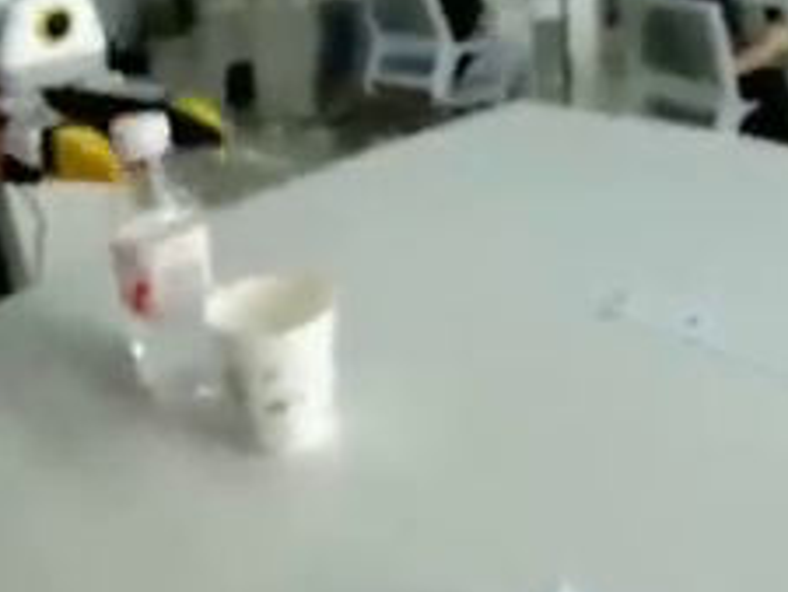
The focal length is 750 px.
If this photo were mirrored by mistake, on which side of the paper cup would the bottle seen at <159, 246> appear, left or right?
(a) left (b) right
(b)
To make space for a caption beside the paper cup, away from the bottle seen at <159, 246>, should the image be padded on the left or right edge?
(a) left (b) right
(b)
